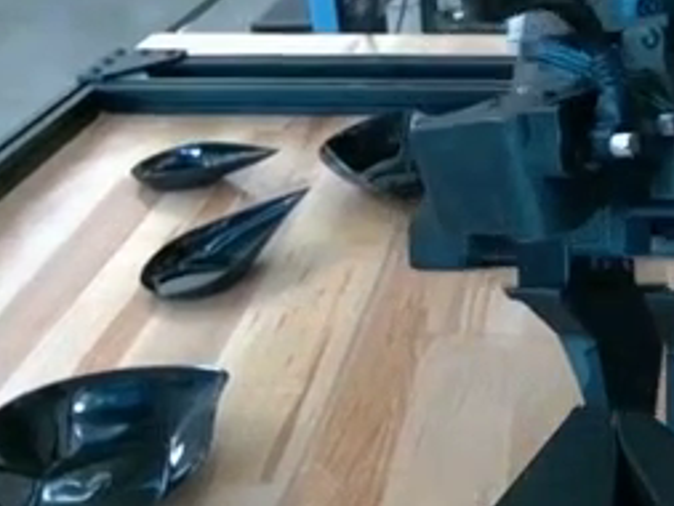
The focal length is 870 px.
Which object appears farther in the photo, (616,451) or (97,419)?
(97,419)

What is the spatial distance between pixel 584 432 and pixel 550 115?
0.13 metres

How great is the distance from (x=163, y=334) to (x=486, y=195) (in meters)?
0.25

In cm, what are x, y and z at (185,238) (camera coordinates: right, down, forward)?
(-7.6, -0.7, 48.6)

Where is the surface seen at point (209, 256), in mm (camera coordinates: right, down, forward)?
(-62, 3, 471)

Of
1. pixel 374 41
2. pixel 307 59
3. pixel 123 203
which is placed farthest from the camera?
pixel 374 41

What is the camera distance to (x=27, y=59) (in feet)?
12.45

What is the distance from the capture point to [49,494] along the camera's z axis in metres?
0.32

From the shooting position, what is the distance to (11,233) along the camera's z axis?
1.796 ft

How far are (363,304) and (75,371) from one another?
5.18 inches

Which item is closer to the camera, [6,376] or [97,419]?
[97,419]

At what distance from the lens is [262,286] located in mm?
463

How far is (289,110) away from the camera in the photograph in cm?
65.9

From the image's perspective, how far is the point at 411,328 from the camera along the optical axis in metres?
0.41

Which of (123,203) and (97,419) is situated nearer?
(97,419)

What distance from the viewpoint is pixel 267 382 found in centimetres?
39.3

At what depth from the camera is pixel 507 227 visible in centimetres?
22.5

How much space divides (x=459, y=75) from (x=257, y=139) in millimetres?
160

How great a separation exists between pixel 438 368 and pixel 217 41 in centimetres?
51.8

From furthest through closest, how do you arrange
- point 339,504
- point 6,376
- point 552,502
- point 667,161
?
1. point 6,376
2. point 339,504
3. point 667,161
4. point 552,502

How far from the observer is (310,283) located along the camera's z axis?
457mm

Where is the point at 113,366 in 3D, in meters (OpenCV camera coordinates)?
(-0.098, 0.052, 0.421)

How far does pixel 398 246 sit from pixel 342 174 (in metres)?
0.08
